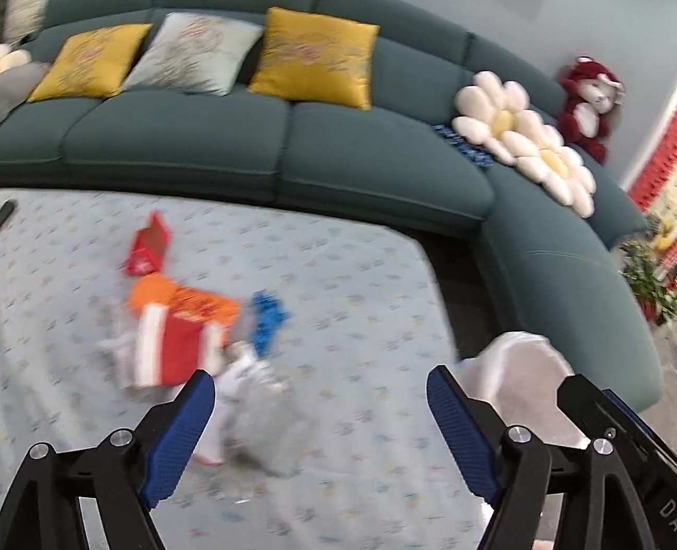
Depth of the point at x=405, y=246 from the viewer? No need to be exact. Tell me briefly. -> Estimated at 57 centimeters.
Okay, the point at x=82, y=212 versus the point at x=103, y=381: which one's closer to the camera? Answer in a sentence. -> That would be the point at x=103, y=381.
Distance of the point at x=234, y=242 from the lens? No need to be exact. Tell me briefly. -> Looks like 46 centimeters.
